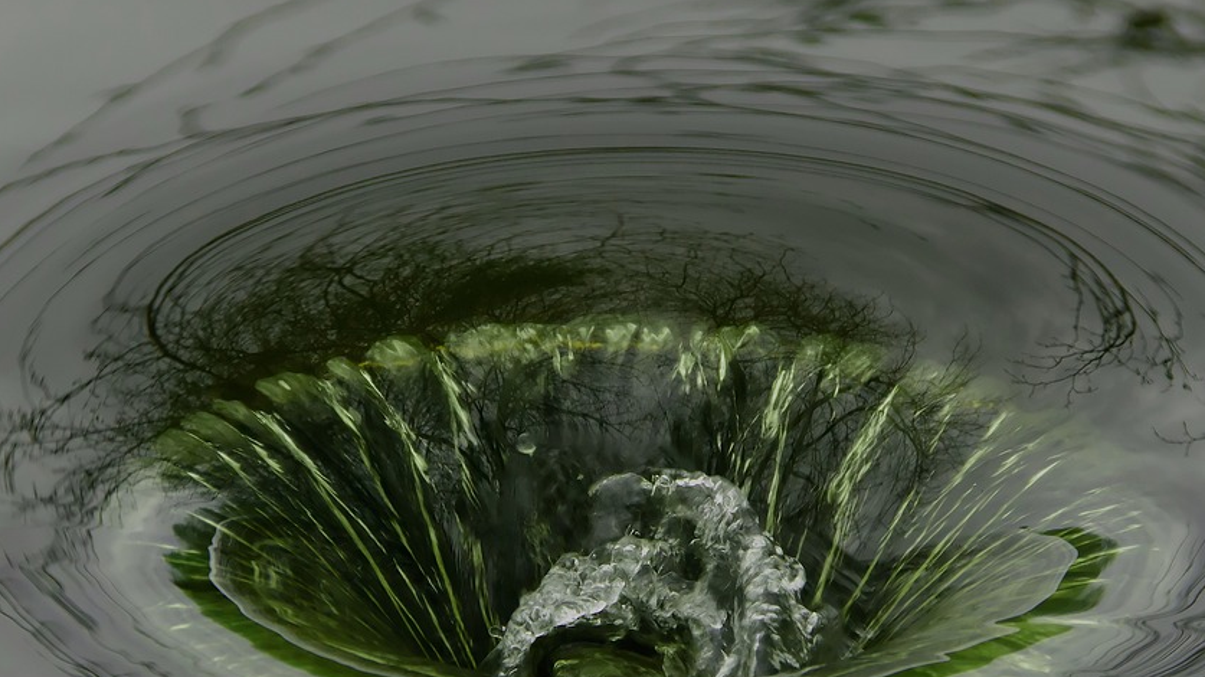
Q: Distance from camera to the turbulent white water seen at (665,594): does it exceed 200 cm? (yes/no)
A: No.
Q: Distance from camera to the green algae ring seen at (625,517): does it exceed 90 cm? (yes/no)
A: Yes.
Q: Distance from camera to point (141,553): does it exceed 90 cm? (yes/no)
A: Yes.
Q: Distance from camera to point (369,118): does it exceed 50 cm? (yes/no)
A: Yes.
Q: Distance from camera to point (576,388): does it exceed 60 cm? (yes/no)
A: Yes.
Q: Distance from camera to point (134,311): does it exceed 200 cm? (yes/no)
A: No.
